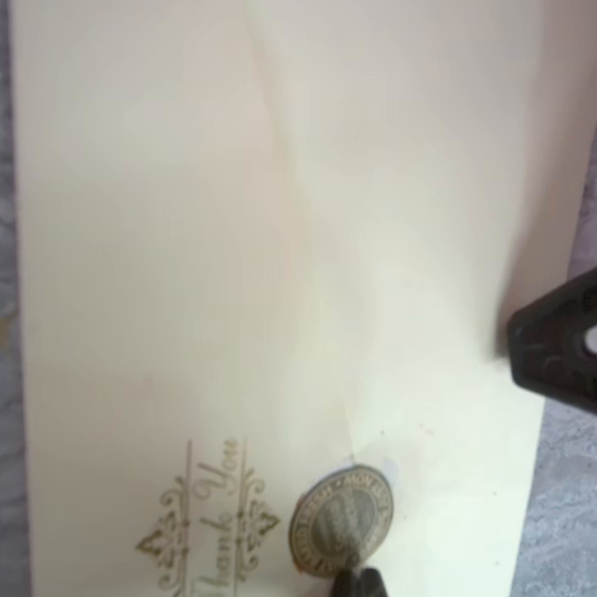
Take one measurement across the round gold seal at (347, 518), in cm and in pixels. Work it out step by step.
Physical size ≈ 2.5 cm
Edge pixels: (288, 542), (393, 500)
Size in the image = sqrt((393 - 288)^2 + (542 - 500)^2) = 113 px
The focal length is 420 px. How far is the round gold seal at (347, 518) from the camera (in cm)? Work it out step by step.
Depth = focal length * physical size / size in the image = 420 * 2.5 / 113 = 9.3 cm
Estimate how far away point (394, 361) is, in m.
0.091
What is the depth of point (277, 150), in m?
0.073
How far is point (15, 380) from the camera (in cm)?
6.4
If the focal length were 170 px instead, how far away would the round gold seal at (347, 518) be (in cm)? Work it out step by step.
Depth = focal length * physical size / size in the image = 170 * 2.5 / 113 = 3.8 cm
